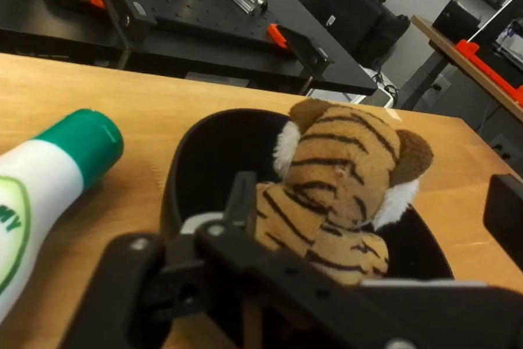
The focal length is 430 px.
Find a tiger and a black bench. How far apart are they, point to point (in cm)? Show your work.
Tiger: at (343, 161), depth ≈ 18.6 cm
Black bench: at (178, 16), depth ≈ 43.2 cm
Gap in the image plane ≈ 19.1 cm
Depth gap = 43.2 - 18.6 = 24.6 cm
Total distance = √(gap in the image plane² + depth gap²) = √(19.1² + 24.6²) = 31.1 cm
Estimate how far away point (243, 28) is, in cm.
50.2
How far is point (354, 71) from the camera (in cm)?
65.1
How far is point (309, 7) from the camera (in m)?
2.287
